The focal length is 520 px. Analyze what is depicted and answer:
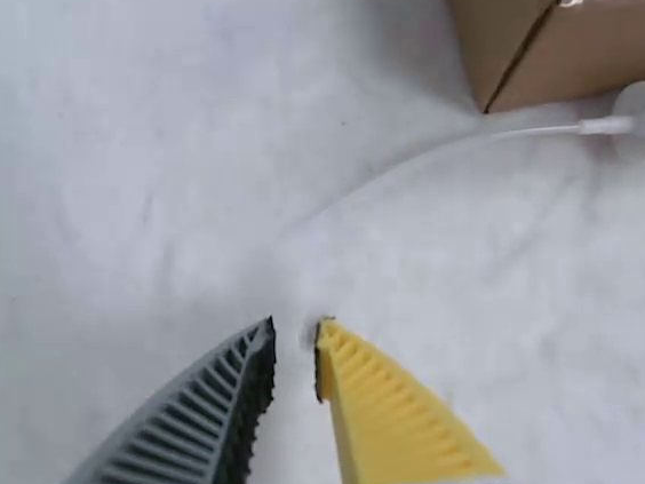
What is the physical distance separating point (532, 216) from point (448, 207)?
26 millimetres

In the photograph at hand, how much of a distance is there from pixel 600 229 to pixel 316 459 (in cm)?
11.4

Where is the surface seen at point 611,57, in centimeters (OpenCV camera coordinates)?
(8.3, -5.3, 15.0)

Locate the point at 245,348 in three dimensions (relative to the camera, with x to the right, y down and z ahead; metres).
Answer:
(-0.019, 0.026, 0.124)

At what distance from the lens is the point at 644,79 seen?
0.559 ft

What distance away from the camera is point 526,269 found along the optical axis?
165 mm

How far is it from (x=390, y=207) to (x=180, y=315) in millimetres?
76

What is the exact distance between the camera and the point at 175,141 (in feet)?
0.579

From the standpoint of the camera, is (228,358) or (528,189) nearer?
(228,358)

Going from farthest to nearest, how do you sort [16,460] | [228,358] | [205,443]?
[16,460] → [228,358] → [205,443]

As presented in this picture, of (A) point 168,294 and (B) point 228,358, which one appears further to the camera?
(A) point 168,294

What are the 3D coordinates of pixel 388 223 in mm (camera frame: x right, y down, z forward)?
(21, -6, 169)

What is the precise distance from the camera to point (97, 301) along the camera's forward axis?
0.164m

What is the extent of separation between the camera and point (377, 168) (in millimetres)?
173

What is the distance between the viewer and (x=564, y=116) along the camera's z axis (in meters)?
0.176

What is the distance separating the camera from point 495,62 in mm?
155

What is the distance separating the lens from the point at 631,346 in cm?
15.9

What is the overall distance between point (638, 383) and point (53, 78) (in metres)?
0.217

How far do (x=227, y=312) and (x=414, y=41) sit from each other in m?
0.114

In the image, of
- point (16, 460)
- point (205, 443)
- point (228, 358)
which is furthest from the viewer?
point (16, 460)

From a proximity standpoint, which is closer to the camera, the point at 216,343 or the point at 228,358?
the point at 228,358

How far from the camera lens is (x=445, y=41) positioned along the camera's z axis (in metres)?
0.183

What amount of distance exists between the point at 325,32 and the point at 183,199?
0.078 metres
